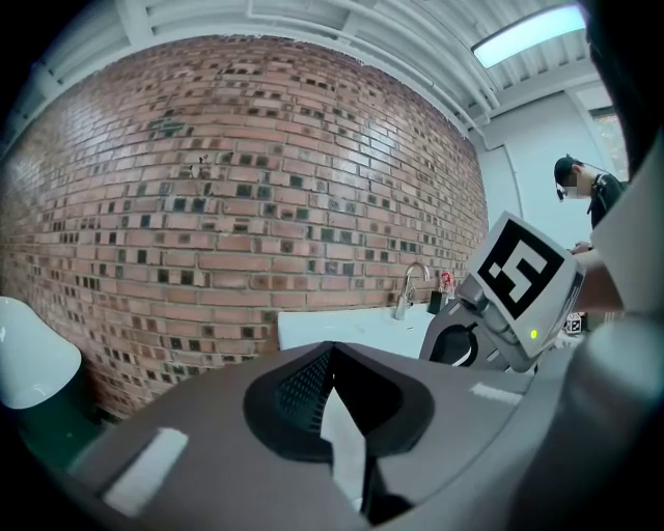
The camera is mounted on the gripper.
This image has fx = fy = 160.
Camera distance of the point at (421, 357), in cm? It's 16 cm away.
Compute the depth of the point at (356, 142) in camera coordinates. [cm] 60 cm from the camera.
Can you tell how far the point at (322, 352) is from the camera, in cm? Its depth is about 9 cm.
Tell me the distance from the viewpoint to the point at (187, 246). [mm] That's 402 mm.
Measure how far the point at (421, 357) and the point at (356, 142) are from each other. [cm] roughly 81 cm
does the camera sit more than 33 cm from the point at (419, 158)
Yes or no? yes
